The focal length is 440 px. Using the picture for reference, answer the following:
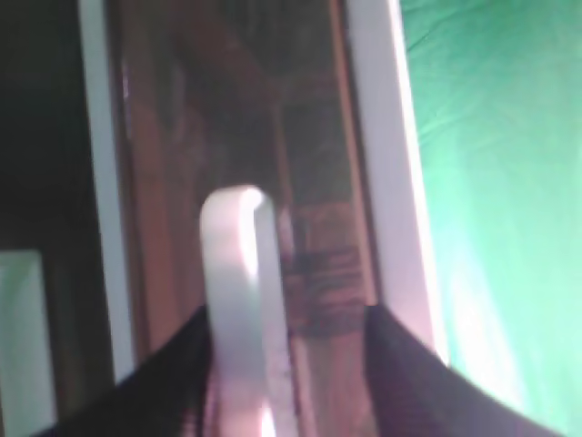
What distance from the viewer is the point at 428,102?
1.191 feet

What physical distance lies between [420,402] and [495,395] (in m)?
0.300

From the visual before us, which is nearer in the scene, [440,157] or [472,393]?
[472,393]

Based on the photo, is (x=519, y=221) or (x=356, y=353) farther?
(x=519, y=221)

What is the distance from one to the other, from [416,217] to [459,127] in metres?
0.257

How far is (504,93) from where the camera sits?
1.169 feet

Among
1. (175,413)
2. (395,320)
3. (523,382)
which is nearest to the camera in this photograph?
(175,413)

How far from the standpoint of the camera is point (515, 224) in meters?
0.342

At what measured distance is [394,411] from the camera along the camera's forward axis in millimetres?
90

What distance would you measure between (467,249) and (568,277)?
73 mm

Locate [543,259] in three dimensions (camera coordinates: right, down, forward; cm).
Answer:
(18.7, 4.3, 33.6)

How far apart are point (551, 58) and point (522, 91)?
1.36 inches

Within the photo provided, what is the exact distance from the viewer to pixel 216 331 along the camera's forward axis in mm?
102

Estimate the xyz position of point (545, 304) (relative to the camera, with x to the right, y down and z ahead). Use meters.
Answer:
(0.185, 0.075, 0.331)

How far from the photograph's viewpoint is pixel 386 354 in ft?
0.308

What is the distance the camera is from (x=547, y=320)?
12.97 inches

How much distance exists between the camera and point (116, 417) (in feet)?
0.223
